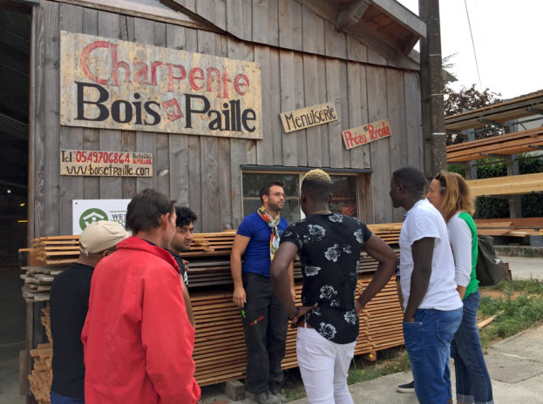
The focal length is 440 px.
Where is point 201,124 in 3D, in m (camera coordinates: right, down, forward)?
(-0.89, -0.98, 5.65)

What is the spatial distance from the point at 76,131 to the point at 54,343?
301cm

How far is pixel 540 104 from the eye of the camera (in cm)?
1495

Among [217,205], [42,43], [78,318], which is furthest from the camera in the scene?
[217,205]

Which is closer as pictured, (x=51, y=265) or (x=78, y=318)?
(x=78, y=318)

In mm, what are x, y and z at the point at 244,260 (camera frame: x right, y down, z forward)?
(-284, 617, 4664)

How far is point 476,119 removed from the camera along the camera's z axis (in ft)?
54.9

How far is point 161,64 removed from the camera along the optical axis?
545cm

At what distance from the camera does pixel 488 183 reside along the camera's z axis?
54.7 ft

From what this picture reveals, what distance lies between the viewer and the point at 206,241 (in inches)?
178

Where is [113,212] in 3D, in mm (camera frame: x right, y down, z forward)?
(-1793, 114, 5051)

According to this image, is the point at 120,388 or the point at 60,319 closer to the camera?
the point at 120,388

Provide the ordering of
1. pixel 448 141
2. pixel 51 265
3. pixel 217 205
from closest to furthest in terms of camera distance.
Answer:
pixel 51 265 < pixel 217 205 < pixel 448 141

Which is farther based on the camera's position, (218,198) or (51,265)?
(218,198)

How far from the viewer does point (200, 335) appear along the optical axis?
461cm

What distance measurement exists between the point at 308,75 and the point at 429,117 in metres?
2.04

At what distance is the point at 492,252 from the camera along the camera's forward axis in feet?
12.9

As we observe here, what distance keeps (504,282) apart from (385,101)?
530cm

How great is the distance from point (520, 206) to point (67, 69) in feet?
55.4

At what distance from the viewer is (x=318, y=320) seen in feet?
8.73

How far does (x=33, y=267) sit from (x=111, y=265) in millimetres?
2655

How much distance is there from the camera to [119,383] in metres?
1.85

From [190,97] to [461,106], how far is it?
2697 centimetres
